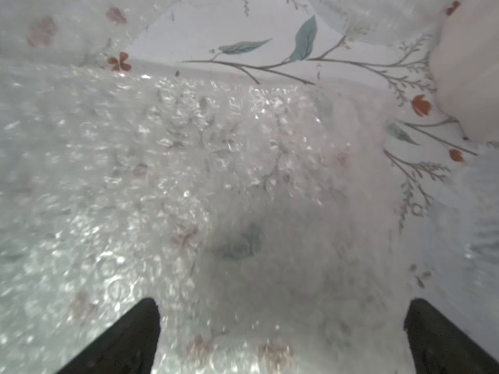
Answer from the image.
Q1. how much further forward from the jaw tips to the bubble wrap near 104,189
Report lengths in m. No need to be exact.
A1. 0.05

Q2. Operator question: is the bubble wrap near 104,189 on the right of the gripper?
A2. no

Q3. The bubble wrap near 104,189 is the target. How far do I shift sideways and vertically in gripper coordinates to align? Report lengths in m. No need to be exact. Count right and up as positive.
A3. [-0.09, 0.02]

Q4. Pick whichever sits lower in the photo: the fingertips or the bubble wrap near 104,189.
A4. the fingertips

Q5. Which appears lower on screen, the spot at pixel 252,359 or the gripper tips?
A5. the spot at pixel 252,359

